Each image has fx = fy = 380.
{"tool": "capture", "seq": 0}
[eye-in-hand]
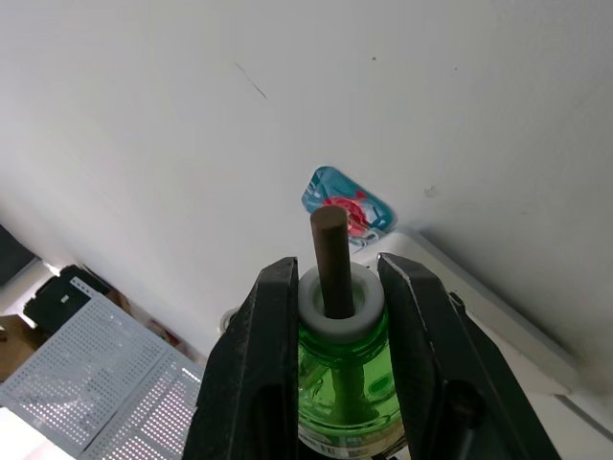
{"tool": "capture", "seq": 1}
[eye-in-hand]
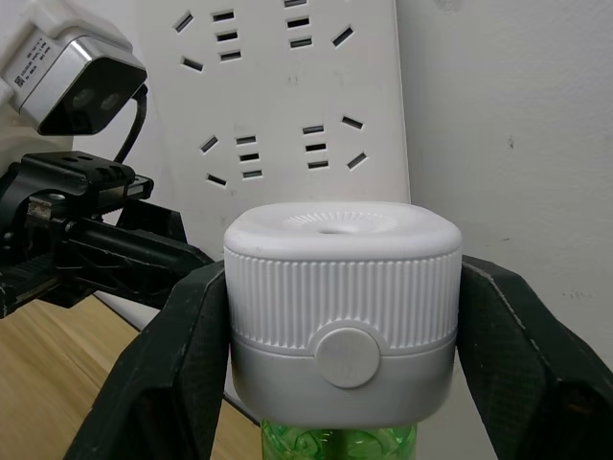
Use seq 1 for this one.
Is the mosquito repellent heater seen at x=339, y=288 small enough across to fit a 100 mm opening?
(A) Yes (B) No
A
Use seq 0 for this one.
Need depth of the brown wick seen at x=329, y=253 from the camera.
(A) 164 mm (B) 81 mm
B
